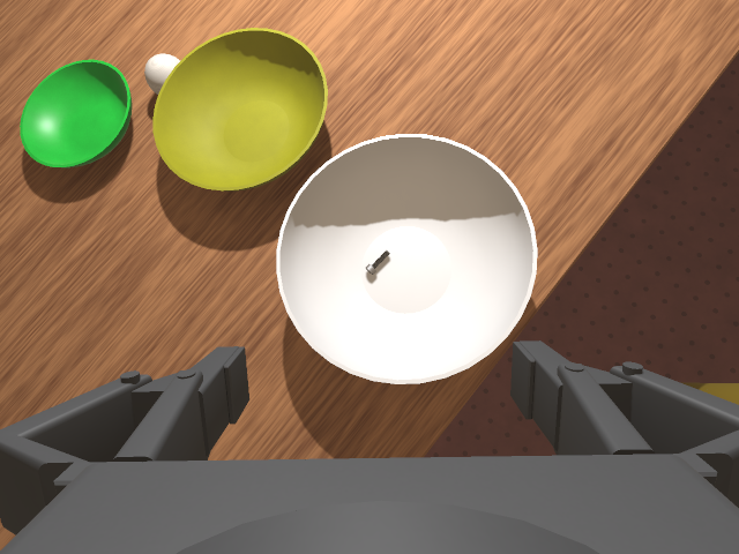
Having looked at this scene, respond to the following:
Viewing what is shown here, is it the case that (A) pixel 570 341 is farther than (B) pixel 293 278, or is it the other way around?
(A) pixel 570 341

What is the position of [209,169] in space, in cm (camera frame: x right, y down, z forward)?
(-15.8, -10.7, 41.7)

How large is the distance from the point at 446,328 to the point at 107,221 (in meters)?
0.361

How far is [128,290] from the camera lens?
0.416m

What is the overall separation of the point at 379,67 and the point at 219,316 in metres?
0.296

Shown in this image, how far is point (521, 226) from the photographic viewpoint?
32.4cm

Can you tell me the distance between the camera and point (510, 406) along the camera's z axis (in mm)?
992

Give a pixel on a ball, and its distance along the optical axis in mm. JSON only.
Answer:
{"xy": [159, 70], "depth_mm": 423}

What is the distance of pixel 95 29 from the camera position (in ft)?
1.656

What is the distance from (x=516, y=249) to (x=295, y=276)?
17.9cm

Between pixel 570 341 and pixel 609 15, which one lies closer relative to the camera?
pixel 609 15

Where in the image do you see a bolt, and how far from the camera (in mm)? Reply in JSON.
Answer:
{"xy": [377, 263], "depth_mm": 374}

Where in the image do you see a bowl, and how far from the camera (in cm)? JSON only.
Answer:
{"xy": [430, 267], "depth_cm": 37.3}

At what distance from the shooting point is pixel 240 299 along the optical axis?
396 mm

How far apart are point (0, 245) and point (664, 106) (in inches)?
26.51

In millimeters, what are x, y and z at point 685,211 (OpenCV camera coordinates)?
(774, -160, 1036)

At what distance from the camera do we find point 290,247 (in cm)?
35.0

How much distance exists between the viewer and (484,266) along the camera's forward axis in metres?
0.356

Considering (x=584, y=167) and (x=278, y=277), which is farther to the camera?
(x=584, y=167)

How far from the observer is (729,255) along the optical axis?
99.8 cm
